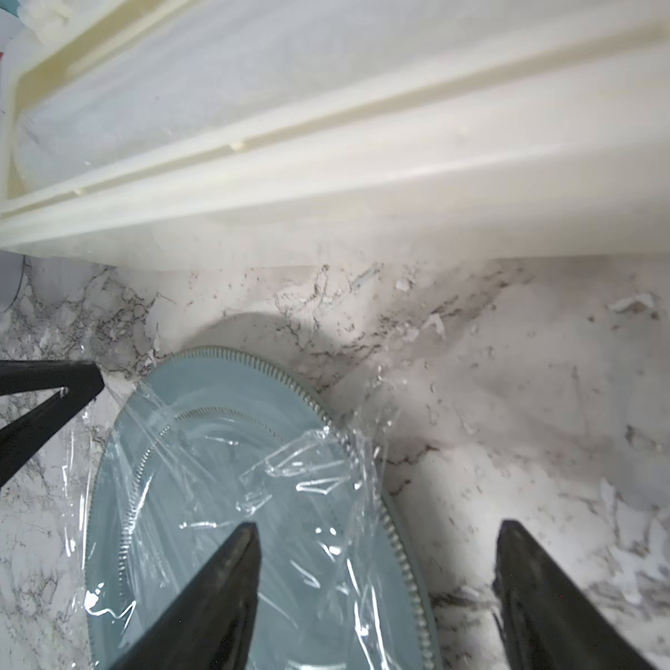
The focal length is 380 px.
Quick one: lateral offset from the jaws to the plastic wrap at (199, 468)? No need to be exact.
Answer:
Left by 9 centimeters.
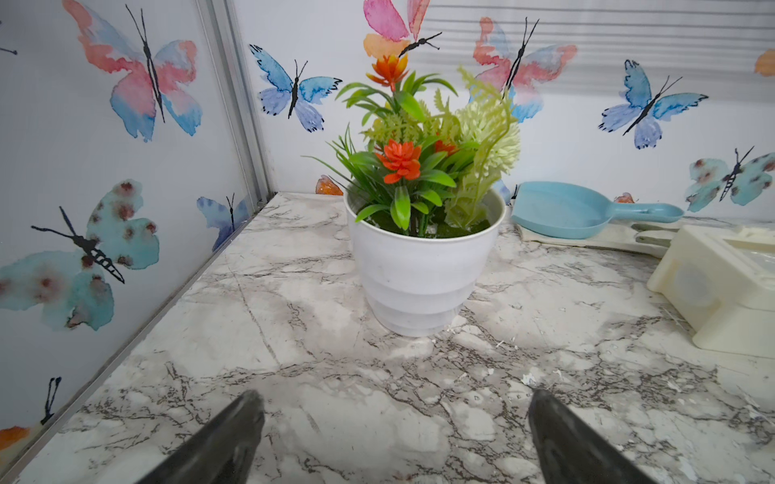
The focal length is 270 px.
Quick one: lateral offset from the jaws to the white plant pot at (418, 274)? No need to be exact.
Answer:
Right by 2 centimeters.
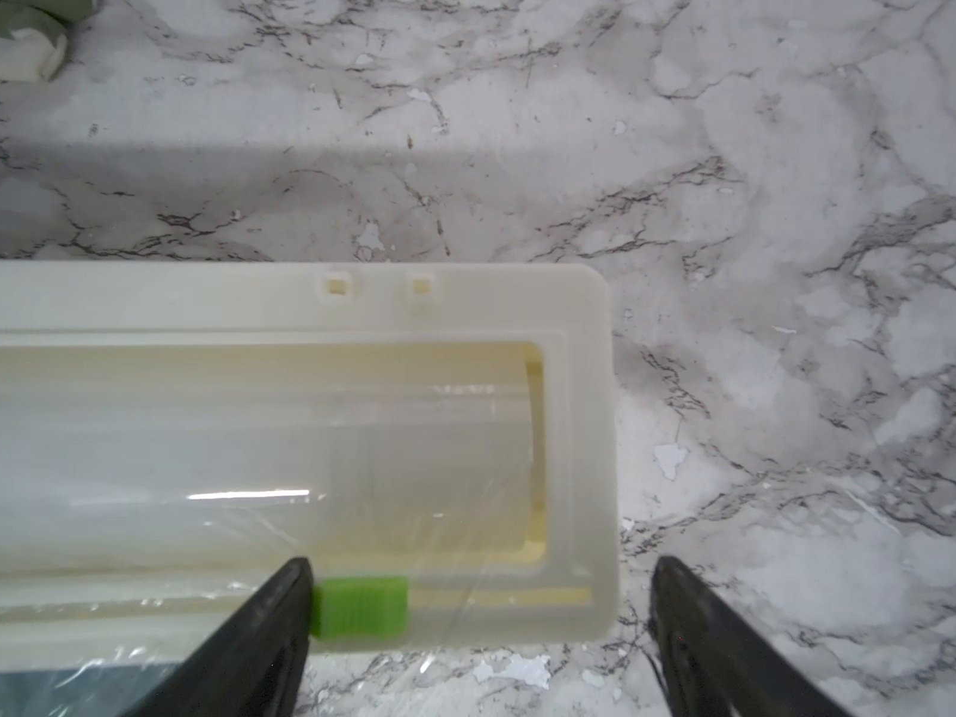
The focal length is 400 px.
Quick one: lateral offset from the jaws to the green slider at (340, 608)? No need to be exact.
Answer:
Left by 3 centimeters.
